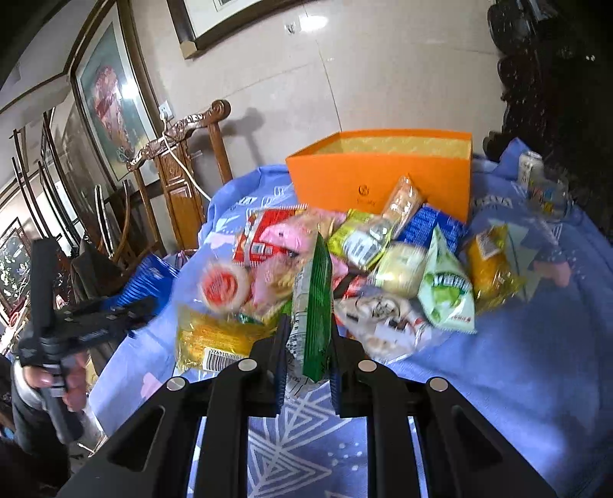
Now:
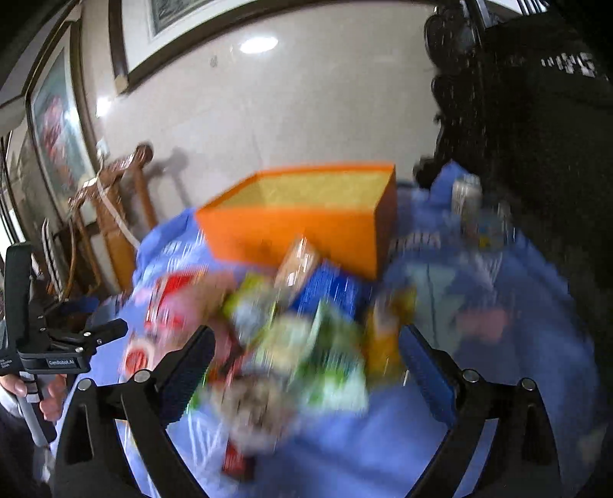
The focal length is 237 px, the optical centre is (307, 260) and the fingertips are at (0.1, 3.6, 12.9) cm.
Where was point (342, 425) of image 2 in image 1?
[455, 344]
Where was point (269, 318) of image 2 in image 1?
[384, 243]
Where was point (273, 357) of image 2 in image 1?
[394, 276]
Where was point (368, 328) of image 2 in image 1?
[470, 259]
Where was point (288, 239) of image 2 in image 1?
[388, 183]
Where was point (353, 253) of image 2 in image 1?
[449, 197]
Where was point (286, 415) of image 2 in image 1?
[419, 322]
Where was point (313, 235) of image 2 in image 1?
[414, 178]
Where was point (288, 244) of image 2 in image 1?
[388, 187]
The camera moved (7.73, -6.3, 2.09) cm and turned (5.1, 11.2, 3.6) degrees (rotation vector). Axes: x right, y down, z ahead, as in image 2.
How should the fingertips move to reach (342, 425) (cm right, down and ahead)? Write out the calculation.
Match in image 1: (455, 344)
Lens distortion: too large to triangulate
Depth ≈ 18.1 cm
Right of the camera ≈ 3.2 cm
Down from the camera ≈ 15.4 cm
Offset = (right, down, depth) - fingertips = (3.2, 15.4, 18.1) - (0.1, 3.6, 12.9) = (3.1, 11.8, 5.2) cm
Would the fingertips close on that exact spot? no
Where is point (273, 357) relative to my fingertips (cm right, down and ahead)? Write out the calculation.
Match in image 1: (394, 276)
Lens distortion: too large to triangulate
Depth ≈ 22.2 cm
Right of the camera ≈ -3.4 cm
Down from the camera ≈ 9.7 cm
Offset = (right, down, depth) - fingertips = (-3.4, 9.7, 22.2) - (0.1, 3.6, 12.9) = (-3.5, 6.1, 9.3) cm
Would the fingertips close on that exact spot? no
